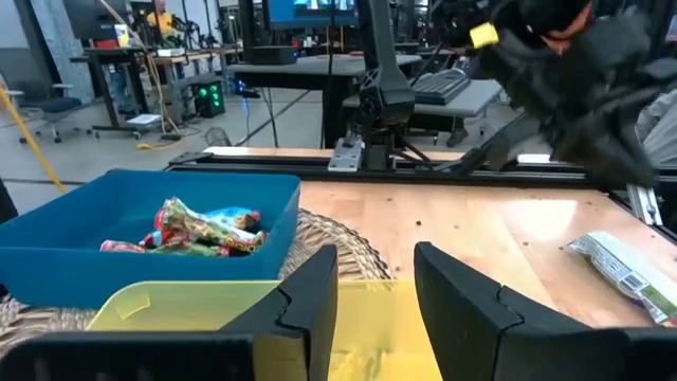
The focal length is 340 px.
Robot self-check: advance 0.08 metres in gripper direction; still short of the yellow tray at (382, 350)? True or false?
True.

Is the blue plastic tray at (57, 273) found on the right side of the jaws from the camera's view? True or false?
False.

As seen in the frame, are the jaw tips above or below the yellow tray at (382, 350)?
The jaw tips appear above the yellow tray at (382, 350) in the frame.

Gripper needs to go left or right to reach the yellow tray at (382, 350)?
In this image, the yellow tray at (382, 350) sits on the gripper's right.

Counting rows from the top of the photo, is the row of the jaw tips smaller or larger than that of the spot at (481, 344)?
The row number is smaller for the jaw tips.

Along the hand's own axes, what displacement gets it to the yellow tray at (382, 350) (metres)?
Measured from the fingertips in gripper coordinates, the yellow tray at (382, 350) lies 0.022 metres to the right, 0.156 metres down and 0.117 metres forward.

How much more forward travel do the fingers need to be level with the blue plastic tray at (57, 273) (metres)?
For the fingertips to be even with the blue plastic tray at (57, 273), the arm must advance 0.151 metres.

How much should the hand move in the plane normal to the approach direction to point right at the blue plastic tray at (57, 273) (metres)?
To line the gripper up with the blue plastic tray at (57, 273) in its own frame, it should move 0.254 metres to the left and 0.108 metres down.

